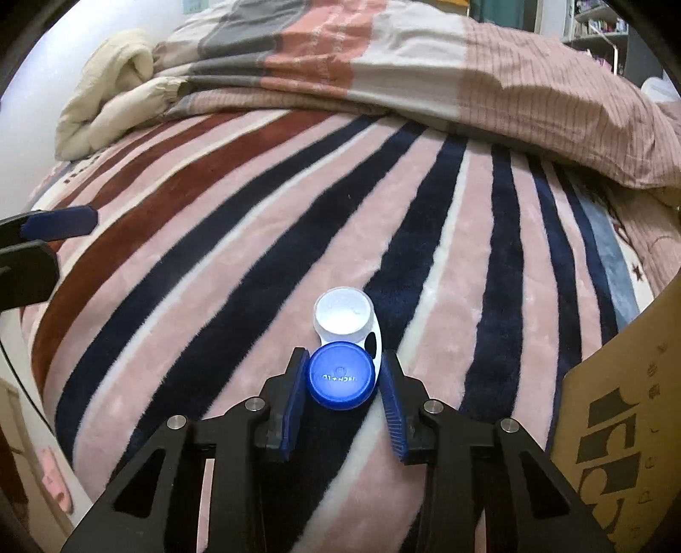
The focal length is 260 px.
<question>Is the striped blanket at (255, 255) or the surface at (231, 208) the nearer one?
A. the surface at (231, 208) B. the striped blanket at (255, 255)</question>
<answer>B</answer>
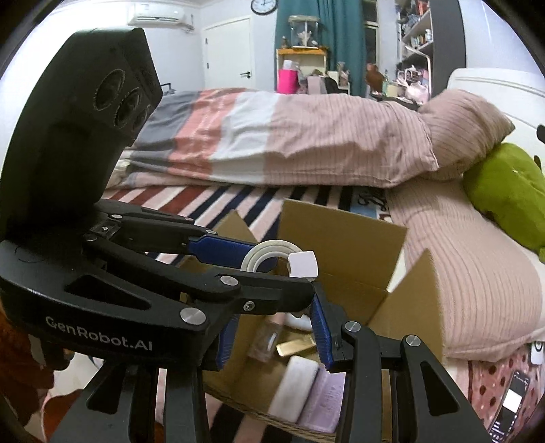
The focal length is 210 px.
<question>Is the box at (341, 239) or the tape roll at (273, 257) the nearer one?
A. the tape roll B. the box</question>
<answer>A</answer>
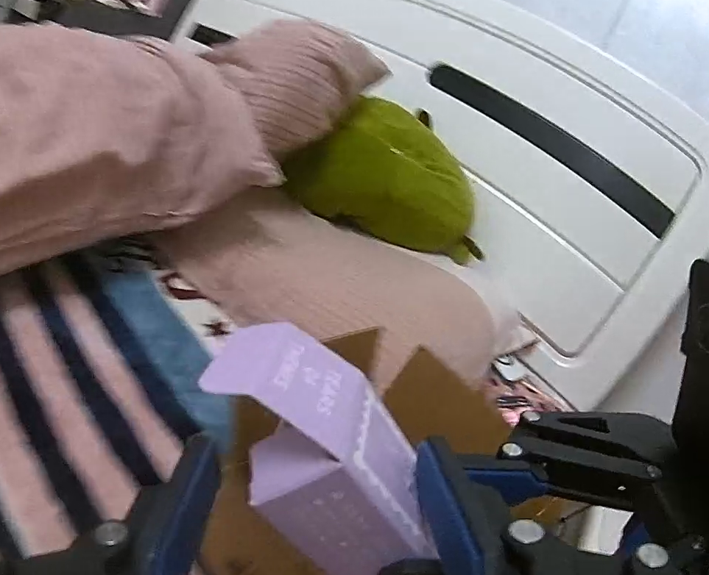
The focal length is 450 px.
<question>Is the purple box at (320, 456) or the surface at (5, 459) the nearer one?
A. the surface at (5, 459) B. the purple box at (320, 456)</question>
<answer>B</answer>
